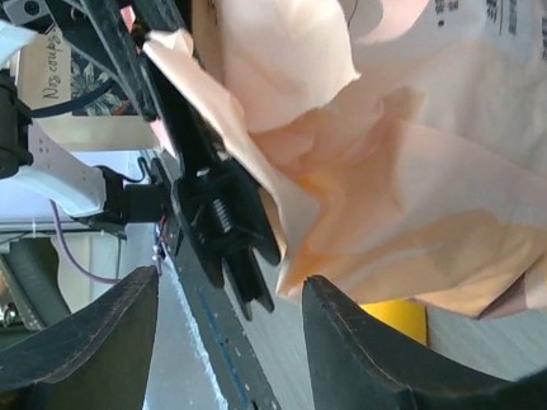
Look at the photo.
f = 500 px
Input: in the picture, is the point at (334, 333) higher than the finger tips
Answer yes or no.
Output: no
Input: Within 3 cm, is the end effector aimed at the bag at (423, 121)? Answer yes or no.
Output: no
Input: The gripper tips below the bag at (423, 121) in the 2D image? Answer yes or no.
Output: yes
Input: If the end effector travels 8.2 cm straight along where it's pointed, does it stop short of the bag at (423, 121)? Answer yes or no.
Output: no
